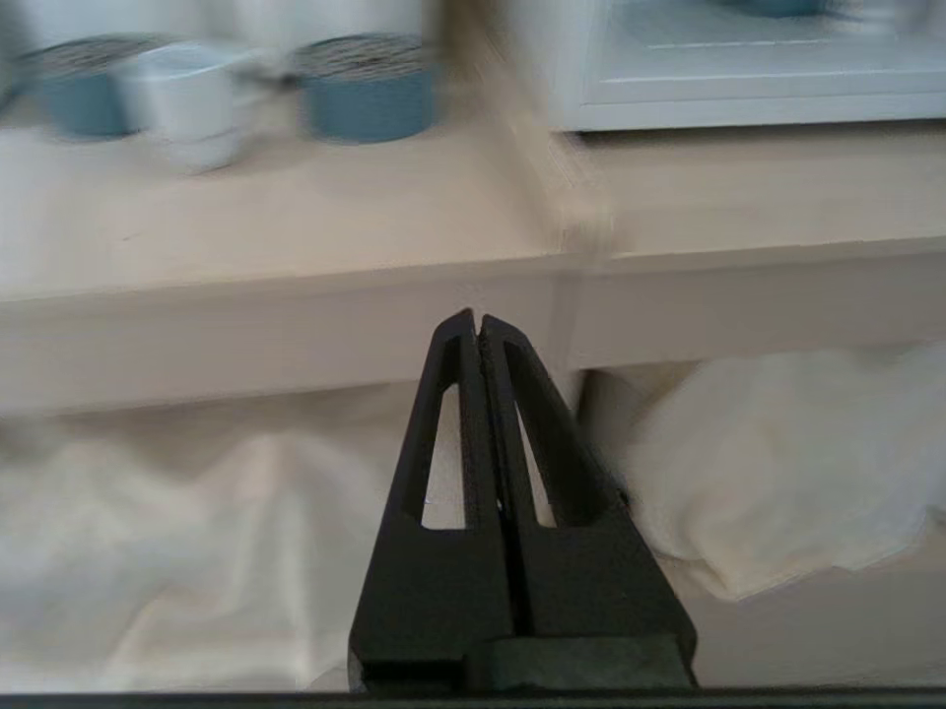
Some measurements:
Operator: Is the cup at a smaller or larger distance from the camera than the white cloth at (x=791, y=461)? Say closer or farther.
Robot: closer
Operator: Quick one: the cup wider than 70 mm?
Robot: yep
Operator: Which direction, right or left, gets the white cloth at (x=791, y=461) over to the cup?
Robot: left
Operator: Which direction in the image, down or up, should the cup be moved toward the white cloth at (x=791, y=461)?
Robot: down
